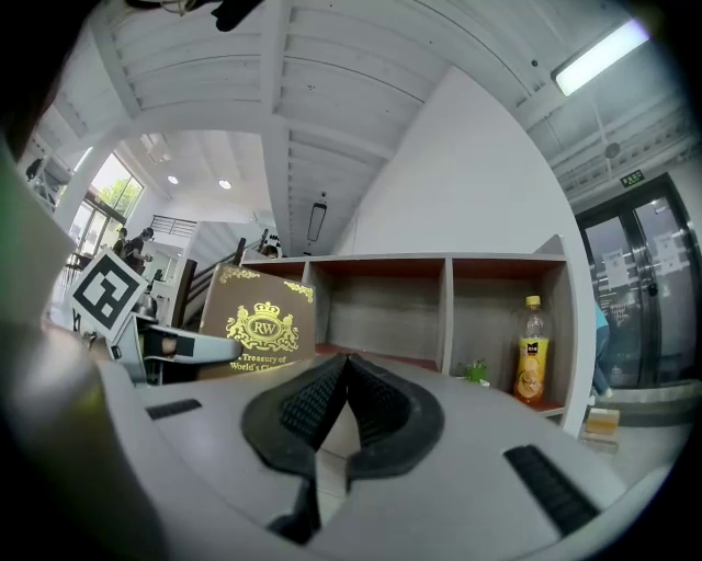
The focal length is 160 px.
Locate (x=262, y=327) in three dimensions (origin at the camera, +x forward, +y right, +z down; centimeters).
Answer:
(19.3, -11.4, 6.7)

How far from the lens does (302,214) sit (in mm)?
2896

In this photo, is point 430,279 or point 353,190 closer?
point 430,279

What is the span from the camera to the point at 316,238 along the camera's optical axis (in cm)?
305.7

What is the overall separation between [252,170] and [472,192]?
3.181m

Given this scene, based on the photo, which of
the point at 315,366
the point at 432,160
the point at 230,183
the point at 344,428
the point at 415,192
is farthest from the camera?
the point at 230,183

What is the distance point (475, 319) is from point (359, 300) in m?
0.298

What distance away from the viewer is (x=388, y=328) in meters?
0.404

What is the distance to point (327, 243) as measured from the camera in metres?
3.894

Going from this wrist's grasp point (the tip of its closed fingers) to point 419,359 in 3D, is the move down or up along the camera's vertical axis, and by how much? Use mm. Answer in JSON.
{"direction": "down", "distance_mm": 142}

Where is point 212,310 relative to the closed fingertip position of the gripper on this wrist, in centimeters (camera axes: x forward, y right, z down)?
(5.8, -16.2, -1.0)

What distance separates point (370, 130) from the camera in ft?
4.341

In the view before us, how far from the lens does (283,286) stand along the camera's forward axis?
24.0 cm

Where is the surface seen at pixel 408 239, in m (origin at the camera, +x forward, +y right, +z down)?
(0.968, 0.348, -0.219)

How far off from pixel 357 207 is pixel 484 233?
7.382 feet

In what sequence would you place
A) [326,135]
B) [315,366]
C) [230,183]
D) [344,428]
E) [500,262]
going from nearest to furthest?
1. [315,366]
2. [500,262]
3. [344,428]
4. [326,135]
5. [230,183]

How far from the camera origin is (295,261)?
41.4 centimetres

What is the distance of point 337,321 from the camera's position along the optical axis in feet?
1.537

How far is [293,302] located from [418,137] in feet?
4.882

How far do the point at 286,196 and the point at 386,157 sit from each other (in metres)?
1.566

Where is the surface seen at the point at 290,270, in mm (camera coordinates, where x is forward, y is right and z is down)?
(495, -189, -16)

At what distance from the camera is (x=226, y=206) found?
321.0 centimetres

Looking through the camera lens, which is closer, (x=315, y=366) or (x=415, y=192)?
(x=315, y=366)

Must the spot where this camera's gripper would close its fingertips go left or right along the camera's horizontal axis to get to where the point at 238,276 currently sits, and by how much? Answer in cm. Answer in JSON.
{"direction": "left", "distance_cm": 14.7}

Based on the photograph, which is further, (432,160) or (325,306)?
(432,160)

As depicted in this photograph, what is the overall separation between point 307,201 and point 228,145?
5.095 feet

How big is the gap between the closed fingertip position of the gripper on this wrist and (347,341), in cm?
35.7
